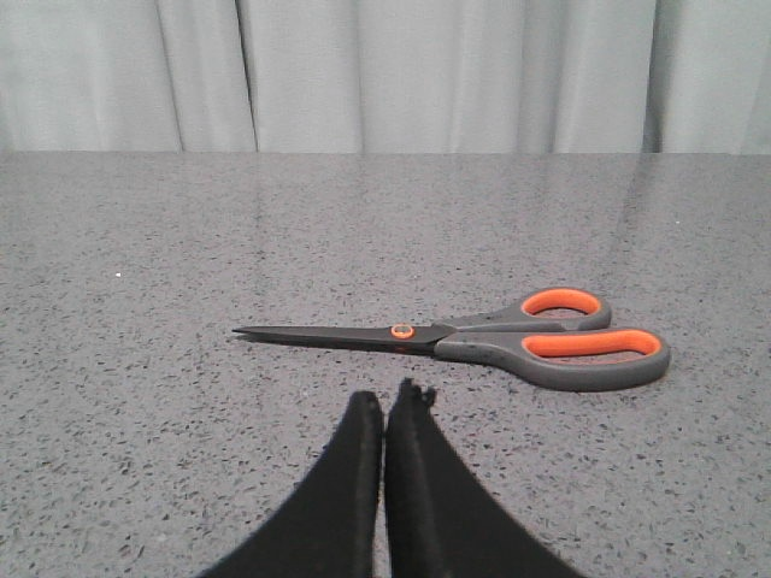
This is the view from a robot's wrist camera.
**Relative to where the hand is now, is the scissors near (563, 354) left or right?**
right

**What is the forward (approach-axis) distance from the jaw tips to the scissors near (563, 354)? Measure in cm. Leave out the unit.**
15.0

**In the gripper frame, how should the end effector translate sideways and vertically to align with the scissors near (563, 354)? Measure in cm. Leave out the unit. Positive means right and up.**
(8.6, -6.6)

